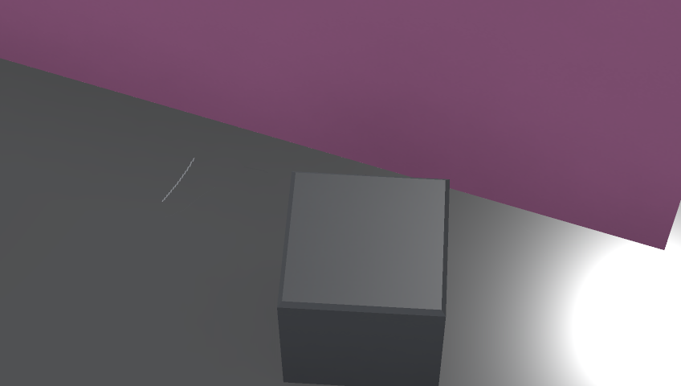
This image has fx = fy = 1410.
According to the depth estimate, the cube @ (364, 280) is 13 inches from the camera.
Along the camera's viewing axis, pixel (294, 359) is 13 inches out.
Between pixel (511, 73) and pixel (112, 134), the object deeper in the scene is pixel (112, 134).
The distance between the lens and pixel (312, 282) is 13 inches.
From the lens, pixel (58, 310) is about 14 inches away.
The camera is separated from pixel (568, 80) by 13 inches.
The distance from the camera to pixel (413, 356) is 13 inches.
